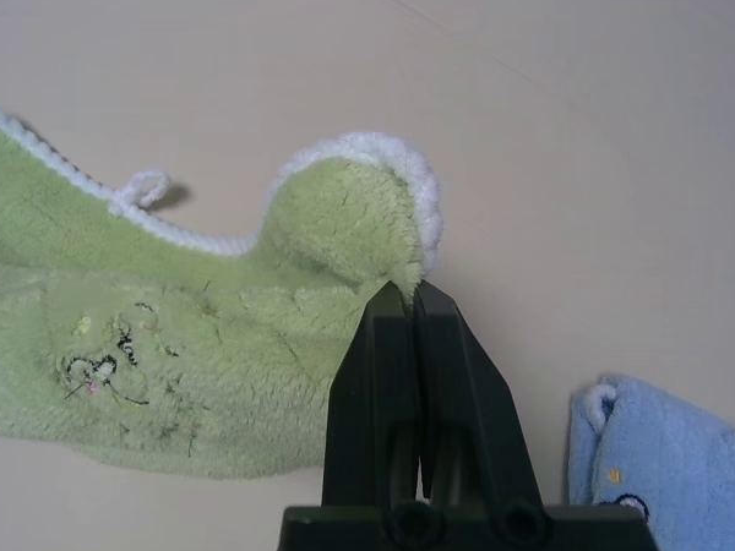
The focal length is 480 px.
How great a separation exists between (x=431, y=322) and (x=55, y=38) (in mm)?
328

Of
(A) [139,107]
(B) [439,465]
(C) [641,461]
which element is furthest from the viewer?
(A) [139,107]

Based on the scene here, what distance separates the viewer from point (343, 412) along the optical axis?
0.279 feet

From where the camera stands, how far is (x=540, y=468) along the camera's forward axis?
24.3 centimetres

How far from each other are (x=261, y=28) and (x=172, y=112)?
8.8cm

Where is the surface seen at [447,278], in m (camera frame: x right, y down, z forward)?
(0.046, 0.002, 0.275)

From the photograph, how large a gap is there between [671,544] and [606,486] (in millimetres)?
30

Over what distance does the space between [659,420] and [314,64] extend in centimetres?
28.9

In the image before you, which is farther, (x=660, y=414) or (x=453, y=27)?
(x=453, y=27)

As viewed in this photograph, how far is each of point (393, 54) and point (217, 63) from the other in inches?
4.71

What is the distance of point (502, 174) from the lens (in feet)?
1.033

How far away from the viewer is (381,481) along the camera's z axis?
0.239 feet

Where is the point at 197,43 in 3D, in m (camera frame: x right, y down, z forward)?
(-0.112, -0.154, 0.314)

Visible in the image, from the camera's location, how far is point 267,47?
1.055 feet

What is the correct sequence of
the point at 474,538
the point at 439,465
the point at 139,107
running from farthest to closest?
the point at 139,107
the point at 439,465
the point at 474,538

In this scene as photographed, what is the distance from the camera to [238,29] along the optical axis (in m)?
0.322

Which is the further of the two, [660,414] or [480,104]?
[480,104]

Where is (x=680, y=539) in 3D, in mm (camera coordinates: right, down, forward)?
(128, 108, 196)

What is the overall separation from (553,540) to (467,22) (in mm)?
366

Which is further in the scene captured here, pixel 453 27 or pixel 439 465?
pixel 453 27

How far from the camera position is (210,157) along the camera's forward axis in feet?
0.944

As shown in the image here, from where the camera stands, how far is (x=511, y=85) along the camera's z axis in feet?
1.118

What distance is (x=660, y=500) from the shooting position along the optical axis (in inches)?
7.92
